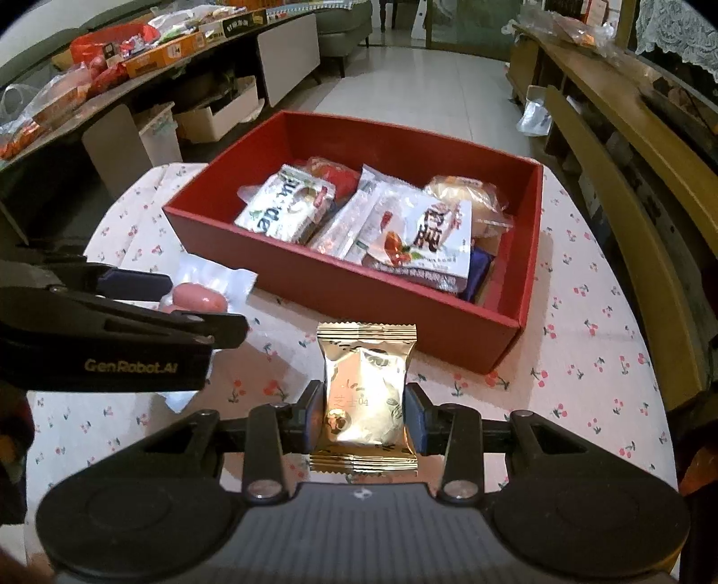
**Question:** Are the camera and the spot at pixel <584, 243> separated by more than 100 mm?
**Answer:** yes

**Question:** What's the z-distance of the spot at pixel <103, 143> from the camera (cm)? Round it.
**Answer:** 37 cm

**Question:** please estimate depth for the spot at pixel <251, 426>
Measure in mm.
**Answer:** 80 mm

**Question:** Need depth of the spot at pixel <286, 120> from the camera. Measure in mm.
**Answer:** 330 mm

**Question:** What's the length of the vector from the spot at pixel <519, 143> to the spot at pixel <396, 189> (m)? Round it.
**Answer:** 0.99 m

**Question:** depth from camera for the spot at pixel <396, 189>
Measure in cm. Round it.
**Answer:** 29 cm

